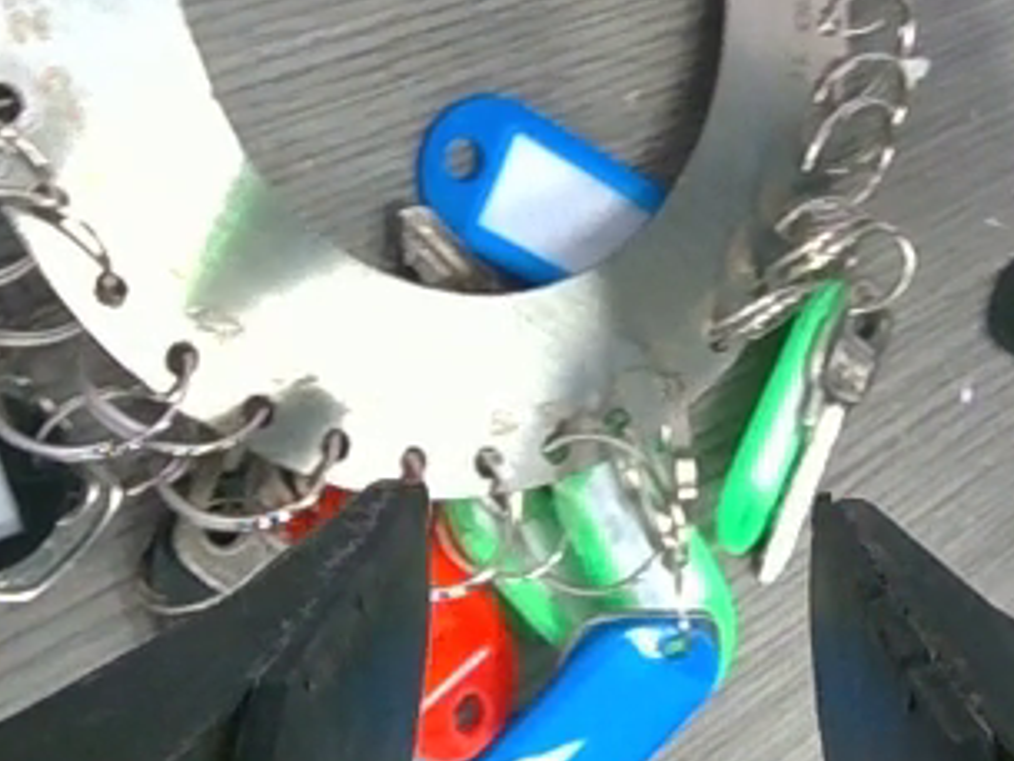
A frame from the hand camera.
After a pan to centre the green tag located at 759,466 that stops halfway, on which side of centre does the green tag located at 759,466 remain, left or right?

right

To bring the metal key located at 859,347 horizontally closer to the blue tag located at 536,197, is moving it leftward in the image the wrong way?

no

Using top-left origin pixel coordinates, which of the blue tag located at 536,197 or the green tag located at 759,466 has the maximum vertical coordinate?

the green tag

